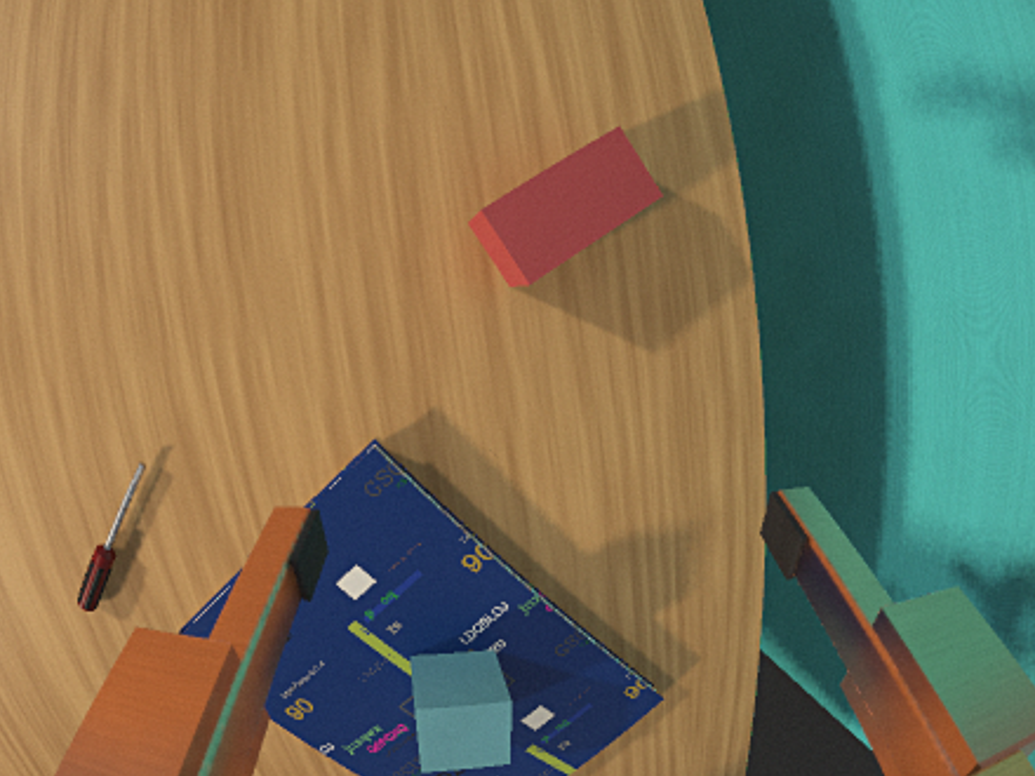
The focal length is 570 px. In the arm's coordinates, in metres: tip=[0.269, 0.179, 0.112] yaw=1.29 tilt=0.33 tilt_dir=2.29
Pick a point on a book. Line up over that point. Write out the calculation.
Book: at (426, 607)
Going straight down, the gripper lands at: (467, 407)
Offset right in the image ≈ -0.026 m
Offset up in the image ≈ -0.095 m
Image right, in the arm's axes = (cos(yaw), sin(yaw)) = (cos(1.29), sin(1.29)) = (0.277, 0.961)
Image up, in the arm's axes = (-sin(yaw), cos(yaw)) = (-0.961, 0.277)
Move = offset right · image right + offset up · image up = -0.026 · (0.277, 0.961) + (-0.095) · (-0.961, 0.277) = (0.084, -0.051) m
Goal = tip + move = (0.269, 0.179) + (0.084, -0.051) = (0.353, 0.128) m
Distance to move = √(0.084² + (-0.051)²) = 0.098 m
Lined up before moving (within 0.02 m)? 0.098 ≥ 0.02, so no
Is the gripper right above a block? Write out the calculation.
Block: at (565, 208)
Going straight down, the gripper lands at: (467, 407)
Offset right in the image ≈ 0.036 m
Offset up in the image ≈ 0.086 m
Image right, in the arm's axes = (cos(yaw), sin(yaw)) = (cos(1.29), sin(1.29)) = (0.277, 0.961)
Image up, in the arm's axes = (-sin(yaw), cos(yaw)) = (-0.961, 0.277)
Move = offset right · image right + offset up · image up = 0.036 · (0.277, 0.961) + 0.086 · (-0.961, 0.277) = (-0.073, 0.058) m
Goal = tip + move = (0.269, 0.179) + (-0.073, 0.058) = (0.196, 0.237) m
Distance to move = √((-0.073)² + 0.058²) = 0.093 m
Lined up (within 0.02 m)? 0.093 ≥ 0.02, so no
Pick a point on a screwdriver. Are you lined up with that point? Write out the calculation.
Screwdriver: at (104, 553)
Going straight down, the gripper lands at: (467, 407)
Offset right in the image ≈ -0.190 m
Offset up in the image ≈ -0.066 m
Image right, in the arm's axes = (cos(yaw), sin(yaw)) = (cos(1.29), sin(1.29)) = (0.277, 0.961)
Image up, in the arm's axes = (-sin(yaw), cos(yaw)) = (-0.961, 0.277)
Move = offset right · image right + offset up · image up = -0.190 · (0.277, 0.961) + (-0.066) · (-0.961, 0.277) = (0.011, -0.201) m
Goal = tip + move = (0.269, 0.179) + (0.011, -0.201) = (0.280, -0.022) m
Distance to move = √(0.011² + (-0.201)²) = 0.201 m
Lined up (within 0.02 m)? 0.201 ≥ 0.02, so no
